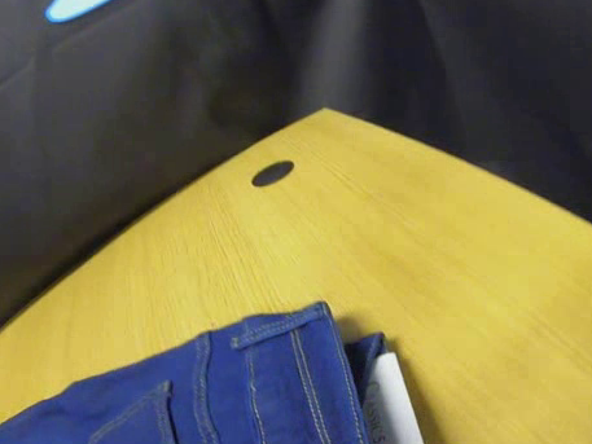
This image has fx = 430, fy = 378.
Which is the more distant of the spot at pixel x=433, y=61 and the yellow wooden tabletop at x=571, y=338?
spot at pixel x=433, y=61
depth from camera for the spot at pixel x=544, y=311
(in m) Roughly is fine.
0.19
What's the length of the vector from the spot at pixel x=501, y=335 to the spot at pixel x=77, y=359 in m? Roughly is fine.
0.38
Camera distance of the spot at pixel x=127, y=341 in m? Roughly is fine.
0.34
